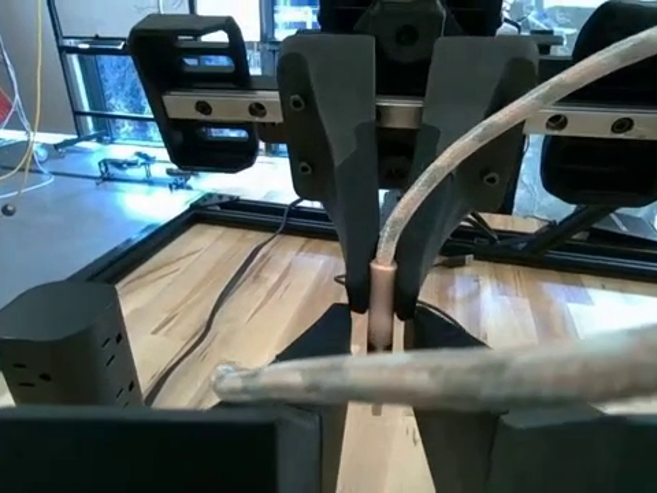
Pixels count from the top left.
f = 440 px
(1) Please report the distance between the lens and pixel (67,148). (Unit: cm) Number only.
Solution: 366.3
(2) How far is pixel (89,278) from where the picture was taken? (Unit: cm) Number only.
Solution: 56.0
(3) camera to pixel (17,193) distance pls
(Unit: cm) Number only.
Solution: 316.7
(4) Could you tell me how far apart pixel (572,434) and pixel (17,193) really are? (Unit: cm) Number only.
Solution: 386.0
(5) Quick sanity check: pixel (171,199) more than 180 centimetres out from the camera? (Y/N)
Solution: Y.
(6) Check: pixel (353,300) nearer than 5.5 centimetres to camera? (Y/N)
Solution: N.
